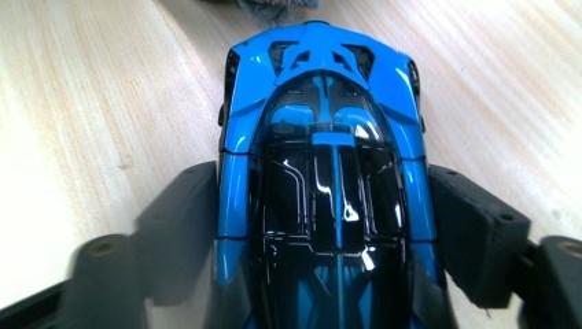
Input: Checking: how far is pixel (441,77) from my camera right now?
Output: approximately 13.2 centimetres
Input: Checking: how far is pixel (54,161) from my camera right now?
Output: approximately 11.1 centimetres
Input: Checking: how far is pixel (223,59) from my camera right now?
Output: approximately 13.1 centimetres
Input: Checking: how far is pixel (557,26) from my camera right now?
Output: approximately 14.7 centimetres
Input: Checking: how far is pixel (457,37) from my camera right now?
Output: approximately 14.1 centimetres
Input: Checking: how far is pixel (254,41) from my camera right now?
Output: approximately 9.6 centimetres
